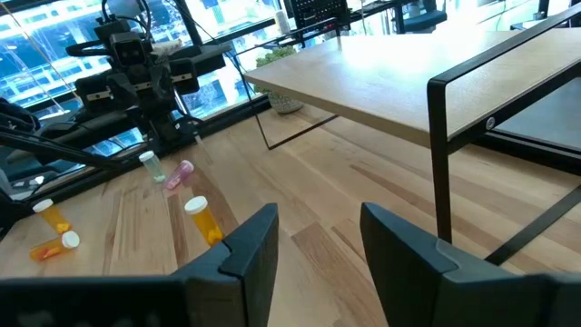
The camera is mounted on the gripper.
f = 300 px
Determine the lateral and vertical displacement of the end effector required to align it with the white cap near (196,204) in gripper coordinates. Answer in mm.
Left by 129mm, down by 111mm.
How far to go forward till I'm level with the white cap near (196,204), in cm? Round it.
21cm.
